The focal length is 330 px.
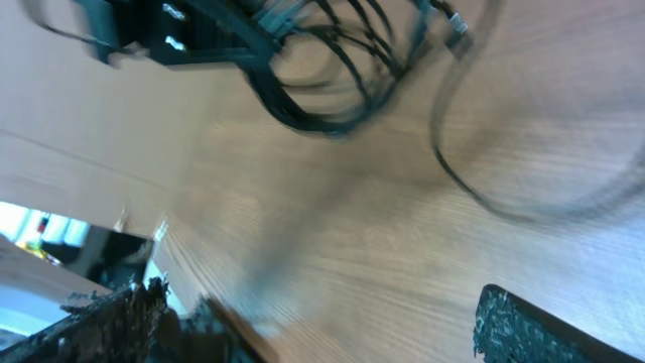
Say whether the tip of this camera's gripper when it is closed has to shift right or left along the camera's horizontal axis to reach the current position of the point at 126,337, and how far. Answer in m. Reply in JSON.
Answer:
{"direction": "left", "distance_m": 0.048}

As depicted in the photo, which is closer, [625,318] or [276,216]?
[625,318]

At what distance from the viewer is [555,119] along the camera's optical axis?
0.298 metres

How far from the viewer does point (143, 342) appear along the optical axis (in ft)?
0.283

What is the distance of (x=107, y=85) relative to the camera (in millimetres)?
815

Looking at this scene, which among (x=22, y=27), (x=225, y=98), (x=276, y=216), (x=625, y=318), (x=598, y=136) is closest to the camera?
(x=625, y=318)

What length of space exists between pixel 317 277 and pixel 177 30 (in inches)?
13.28

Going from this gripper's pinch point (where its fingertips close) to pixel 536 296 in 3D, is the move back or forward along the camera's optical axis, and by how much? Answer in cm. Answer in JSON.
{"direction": "forward", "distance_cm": 16.6}

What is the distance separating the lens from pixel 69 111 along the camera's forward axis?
771mm

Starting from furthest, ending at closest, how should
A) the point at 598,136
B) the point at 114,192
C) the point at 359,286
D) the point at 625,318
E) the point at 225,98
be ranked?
the point at 225,98
the point at 114,192
the point at 359,286
the point at 598,136
the point at 625,318

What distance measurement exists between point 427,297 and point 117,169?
32.99 inches

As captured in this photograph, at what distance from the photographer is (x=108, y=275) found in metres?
3.159

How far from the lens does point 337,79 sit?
57.7 cm

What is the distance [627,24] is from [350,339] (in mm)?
403

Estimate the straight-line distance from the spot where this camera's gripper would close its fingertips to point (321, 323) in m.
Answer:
0.344

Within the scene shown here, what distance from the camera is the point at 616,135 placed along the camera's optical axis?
10.31 inches

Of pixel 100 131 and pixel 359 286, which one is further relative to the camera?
pixel 100 131

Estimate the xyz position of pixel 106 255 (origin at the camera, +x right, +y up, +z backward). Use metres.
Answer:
(-2.065, -0.732, -3.135)

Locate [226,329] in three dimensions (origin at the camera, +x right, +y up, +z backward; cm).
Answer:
(-14.7, -23.4, -50.9)

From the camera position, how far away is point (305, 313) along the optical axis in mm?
432

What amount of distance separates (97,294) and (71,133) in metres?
0.611

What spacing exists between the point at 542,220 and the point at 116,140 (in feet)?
3.027

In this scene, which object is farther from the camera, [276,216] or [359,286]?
[276,216]

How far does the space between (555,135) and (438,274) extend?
16.8 cm

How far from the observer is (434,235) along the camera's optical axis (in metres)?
0.342

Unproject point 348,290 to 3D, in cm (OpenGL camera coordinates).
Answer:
(3.4, -13.5, -39.6)

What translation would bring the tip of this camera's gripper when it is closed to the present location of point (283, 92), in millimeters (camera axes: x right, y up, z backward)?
(-26, 99, -143)
